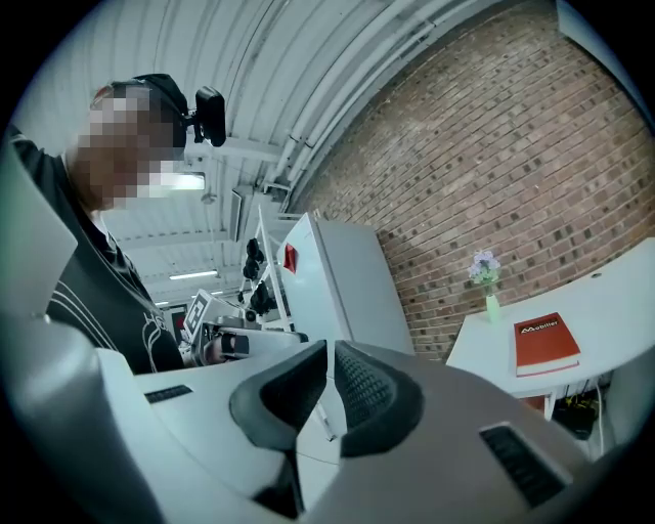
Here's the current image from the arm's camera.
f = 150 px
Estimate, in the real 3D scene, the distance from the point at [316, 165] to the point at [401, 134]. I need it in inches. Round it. 43
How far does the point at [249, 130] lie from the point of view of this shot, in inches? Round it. 50
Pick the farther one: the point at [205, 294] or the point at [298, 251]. point at [298, 251]
